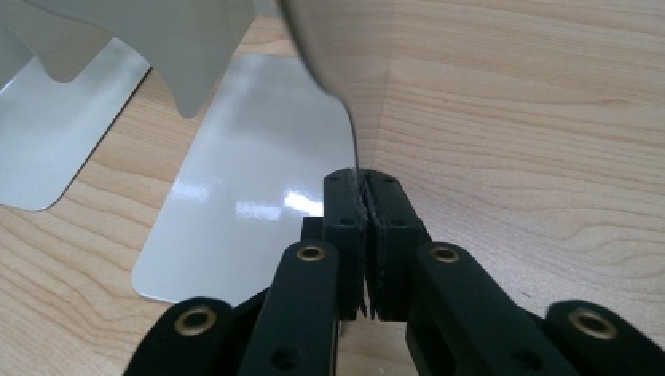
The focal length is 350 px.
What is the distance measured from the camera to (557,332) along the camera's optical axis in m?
0.055

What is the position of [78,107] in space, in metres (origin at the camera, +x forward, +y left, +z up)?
(0.189, 0.140, 0.045)

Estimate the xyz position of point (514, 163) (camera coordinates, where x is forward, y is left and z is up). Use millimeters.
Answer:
(150, -78, 11)

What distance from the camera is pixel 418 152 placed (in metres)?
0.156

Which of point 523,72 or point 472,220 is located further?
point 523,72

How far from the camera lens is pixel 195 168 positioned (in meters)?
0.162

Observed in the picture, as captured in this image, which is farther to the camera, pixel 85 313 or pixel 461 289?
pixel 85 313

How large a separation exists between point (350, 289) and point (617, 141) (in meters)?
0.147

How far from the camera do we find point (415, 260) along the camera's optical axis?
0.073 m

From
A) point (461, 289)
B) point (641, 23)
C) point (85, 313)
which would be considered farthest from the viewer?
point (641, 23)

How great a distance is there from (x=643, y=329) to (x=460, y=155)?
8.6 centimetres

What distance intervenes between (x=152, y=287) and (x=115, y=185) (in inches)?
2.24

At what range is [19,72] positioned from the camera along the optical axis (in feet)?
0.683

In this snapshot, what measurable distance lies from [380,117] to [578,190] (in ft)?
0.292

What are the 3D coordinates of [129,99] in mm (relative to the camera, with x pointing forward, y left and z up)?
(189, 112, 49)

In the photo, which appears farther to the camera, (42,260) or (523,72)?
(523,72)

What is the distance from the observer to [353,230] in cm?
8.0

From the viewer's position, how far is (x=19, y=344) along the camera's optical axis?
0.128 m

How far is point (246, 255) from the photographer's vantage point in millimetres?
138

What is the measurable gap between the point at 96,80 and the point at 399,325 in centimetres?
21.1

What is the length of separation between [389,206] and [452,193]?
68 mm

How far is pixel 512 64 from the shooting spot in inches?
7.03

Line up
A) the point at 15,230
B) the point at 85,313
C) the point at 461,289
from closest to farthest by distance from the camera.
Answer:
the point at 461,289 → the point at 85,313 → the point at 15,230
